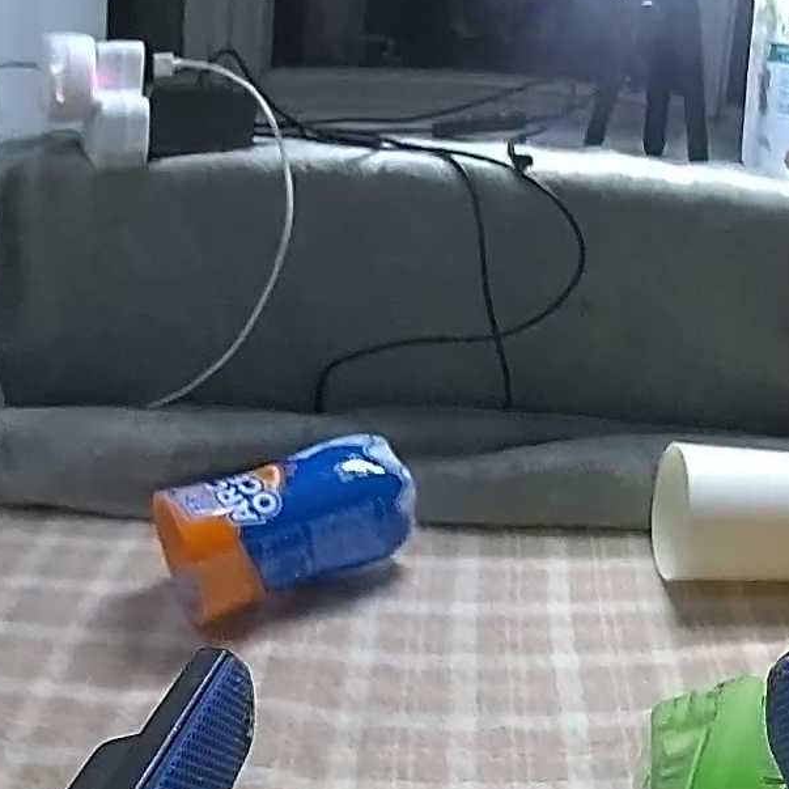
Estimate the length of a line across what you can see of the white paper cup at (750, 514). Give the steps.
Actual size ≈ 6.9 cm
Endpoints: (747, 580), (753, 450)
Apparent size = √((753 - 747)² + (580 - 450)²) = 130 px
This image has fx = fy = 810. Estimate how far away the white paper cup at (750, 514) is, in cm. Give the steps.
Distance = focal length × actual size / apparent size = 810 × 6.9 / 130 = 43.0 cm
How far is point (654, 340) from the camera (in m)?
0.466
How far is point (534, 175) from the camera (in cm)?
42.4
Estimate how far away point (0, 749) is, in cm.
27.6
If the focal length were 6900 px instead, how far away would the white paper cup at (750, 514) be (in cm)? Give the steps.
Distance = focal length × actual size / apparent size = 6900 × 6.9 / 130 = 366.2 cm
